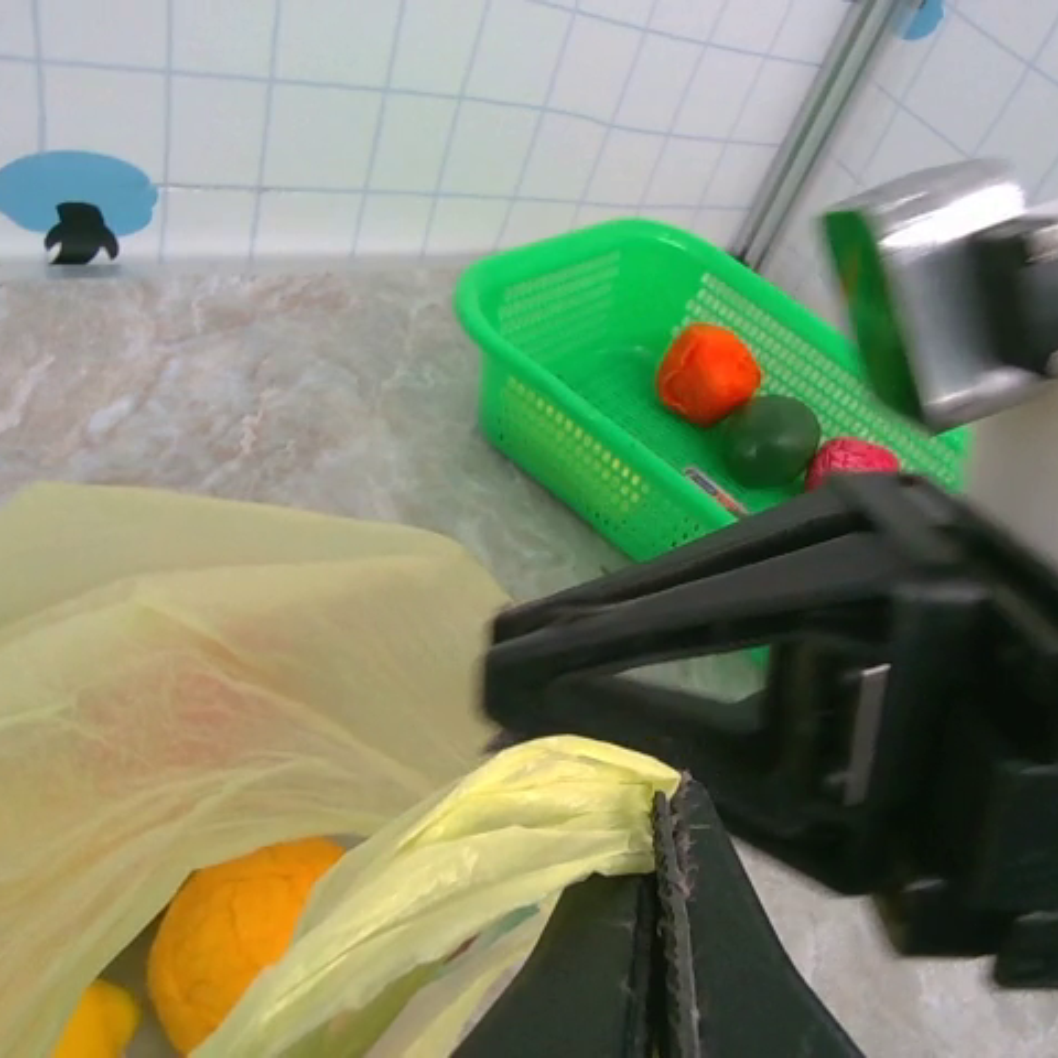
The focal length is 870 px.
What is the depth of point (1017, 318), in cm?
13.4
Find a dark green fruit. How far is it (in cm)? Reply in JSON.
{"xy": [770, 439], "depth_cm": 59.5}
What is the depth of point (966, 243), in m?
0.135
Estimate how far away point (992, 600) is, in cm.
14.3
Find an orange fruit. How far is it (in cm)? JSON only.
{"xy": [228, 926], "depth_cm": 26.9}
